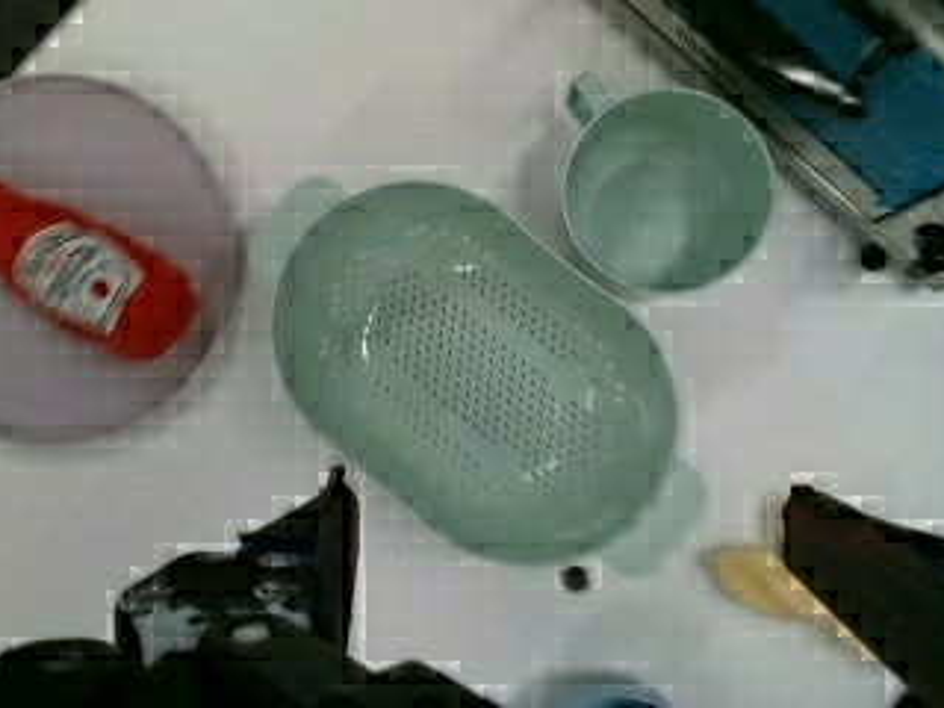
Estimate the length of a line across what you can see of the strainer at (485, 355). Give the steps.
Physical span ≈ 17.0 cm
Opposite edges: (386, 483), (561, 260)
Span in the image = √((561 − 386)² + (483 − 260)²) = 283 px
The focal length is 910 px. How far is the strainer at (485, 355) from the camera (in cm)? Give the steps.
Distance from the camera = focal length × physical span ÷ span in the image = 910 × 17.0 ÷ 283 = 54.7 cm
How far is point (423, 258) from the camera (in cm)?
55.1
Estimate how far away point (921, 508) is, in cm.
60.9
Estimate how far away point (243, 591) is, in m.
0.11
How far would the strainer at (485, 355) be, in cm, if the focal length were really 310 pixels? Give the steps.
Distance from the camera = focal length × physical span ÷ span in the image = 310 × 17.0 ÷ 283 = 18.6 cm
